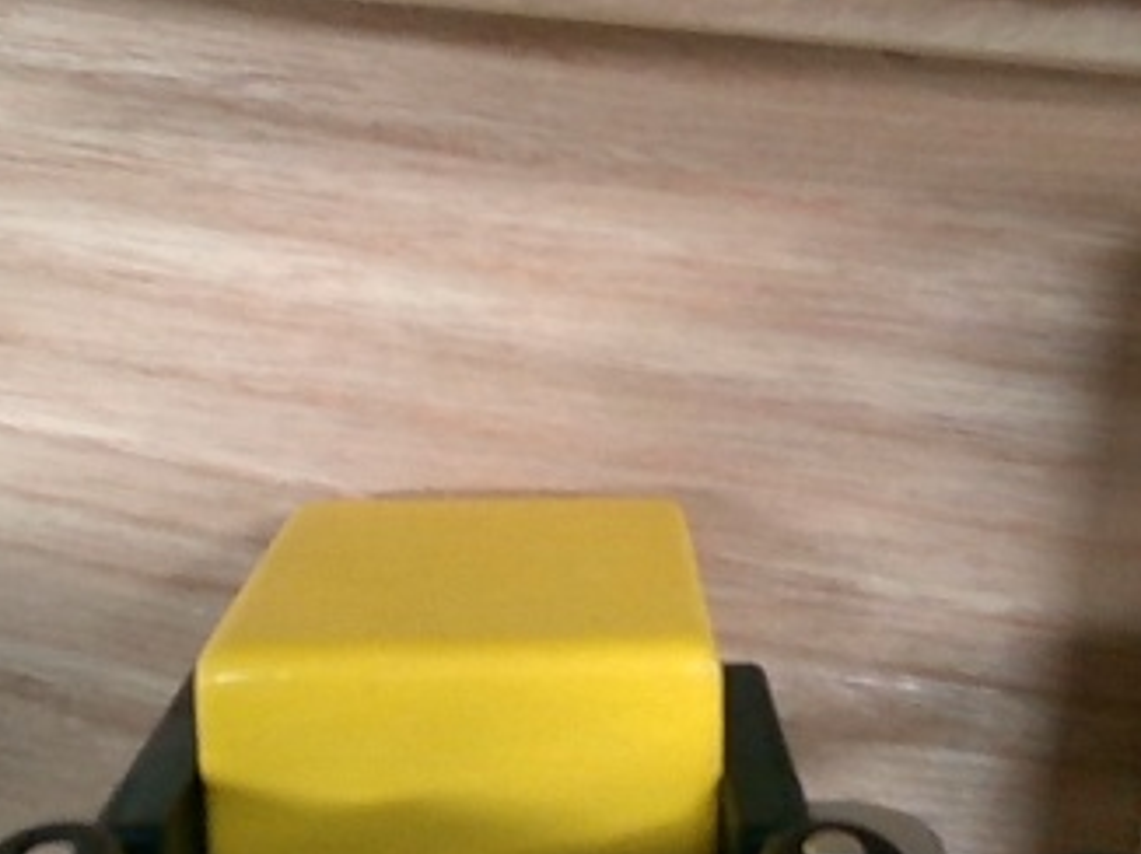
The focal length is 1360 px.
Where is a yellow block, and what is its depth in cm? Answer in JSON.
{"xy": [453, 698], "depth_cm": 12.1}
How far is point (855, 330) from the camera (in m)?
0.174
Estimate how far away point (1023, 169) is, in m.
0.170
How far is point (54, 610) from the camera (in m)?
0.190
